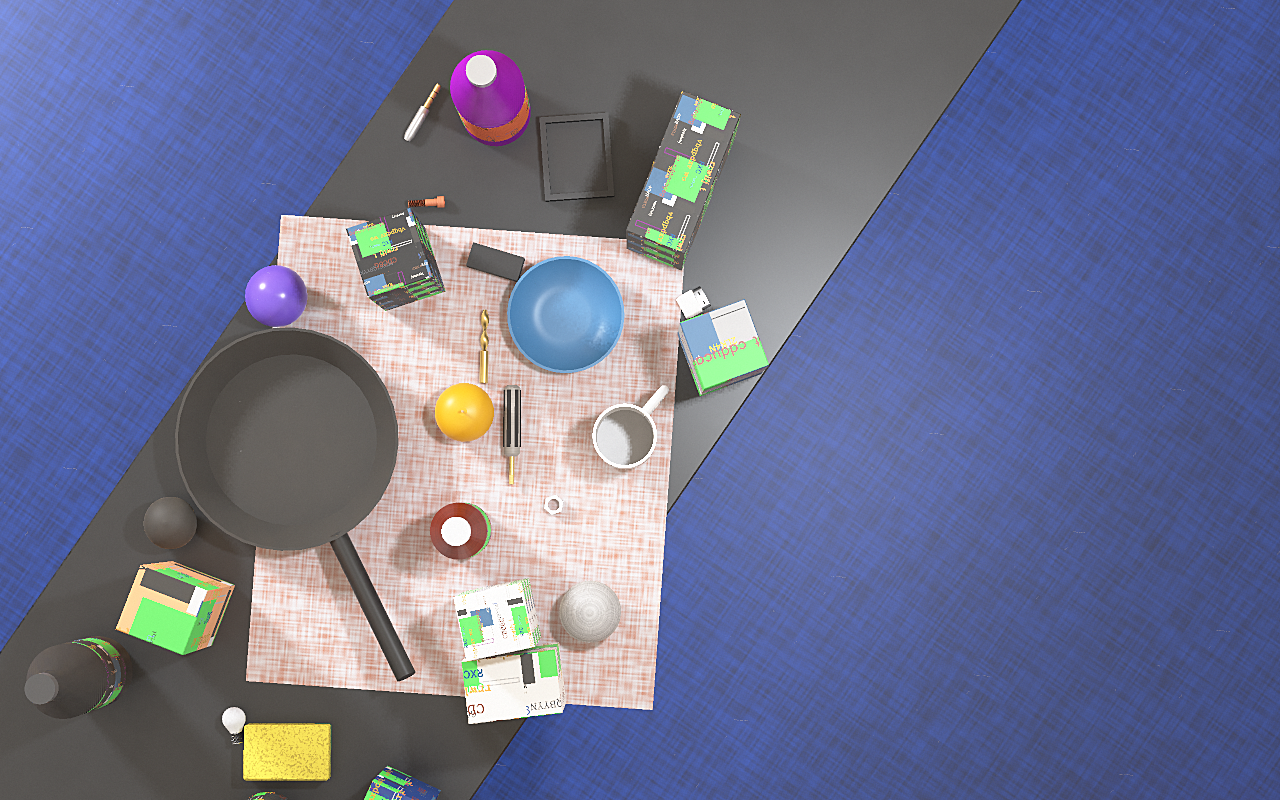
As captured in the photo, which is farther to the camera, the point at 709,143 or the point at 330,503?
the point at 330,503

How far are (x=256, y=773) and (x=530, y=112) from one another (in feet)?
2.54

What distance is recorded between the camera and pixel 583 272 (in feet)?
10.18

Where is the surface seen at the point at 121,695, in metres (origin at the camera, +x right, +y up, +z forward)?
(-0.561, -0.320, 3.089)

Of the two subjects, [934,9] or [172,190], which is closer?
[934,9]

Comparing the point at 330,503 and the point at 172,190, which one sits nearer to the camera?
the point at 330,503

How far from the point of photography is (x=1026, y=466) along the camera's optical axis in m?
3.75

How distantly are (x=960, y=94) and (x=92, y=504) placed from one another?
1263 mm

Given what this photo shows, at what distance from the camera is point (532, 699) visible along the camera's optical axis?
293.6 centimetres

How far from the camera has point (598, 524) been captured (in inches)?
122.34

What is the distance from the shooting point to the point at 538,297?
3.11 meters

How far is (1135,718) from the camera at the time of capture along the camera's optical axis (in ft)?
12.27

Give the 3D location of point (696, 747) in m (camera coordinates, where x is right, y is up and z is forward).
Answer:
(0.074, -0.455, 3.737)

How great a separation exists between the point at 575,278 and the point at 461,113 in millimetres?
261

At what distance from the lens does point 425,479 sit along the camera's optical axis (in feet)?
10.20

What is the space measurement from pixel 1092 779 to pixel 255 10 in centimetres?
149.4

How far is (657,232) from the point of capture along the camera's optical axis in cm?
291.0
